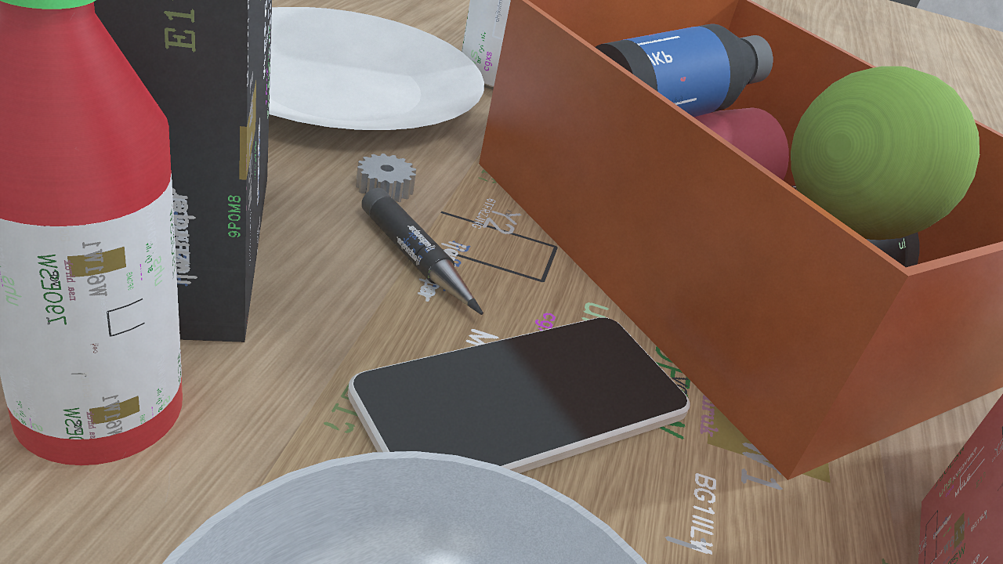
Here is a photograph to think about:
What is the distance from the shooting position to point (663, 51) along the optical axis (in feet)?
1.579

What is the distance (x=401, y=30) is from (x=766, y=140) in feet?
1.068

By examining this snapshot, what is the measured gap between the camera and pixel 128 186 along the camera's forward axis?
10.47 inches

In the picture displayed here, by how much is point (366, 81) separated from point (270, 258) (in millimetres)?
244

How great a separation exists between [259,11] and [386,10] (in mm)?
455

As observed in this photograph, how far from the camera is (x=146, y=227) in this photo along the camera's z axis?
0.281m

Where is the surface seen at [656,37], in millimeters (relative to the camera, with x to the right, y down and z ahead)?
(91, -144, 490)

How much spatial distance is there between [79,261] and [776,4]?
40.16 inches

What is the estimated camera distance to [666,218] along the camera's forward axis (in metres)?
0.428

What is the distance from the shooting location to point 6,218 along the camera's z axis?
257 millimetres

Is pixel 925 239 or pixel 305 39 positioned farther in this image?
pixel 305 39

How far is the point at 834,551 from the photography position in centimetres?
36.0

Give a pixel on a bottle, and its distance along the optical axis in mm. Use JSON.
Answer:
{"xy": [695, 65], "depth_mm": 487}

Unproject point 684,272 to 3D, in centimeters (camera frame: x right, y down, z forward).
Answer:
(9.3, -0.5, 42.4)

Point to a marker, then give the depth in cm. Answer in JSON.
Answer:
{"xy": [417, 245], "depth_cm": 45.9}

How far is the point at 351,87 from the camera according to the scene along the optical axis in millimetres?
633

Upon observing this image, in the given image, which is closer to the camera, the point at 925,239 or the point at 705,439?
the point at 705,439

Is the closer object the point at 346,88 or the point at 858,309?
the point at 858,309

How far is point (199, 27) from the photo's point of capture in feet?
0.992
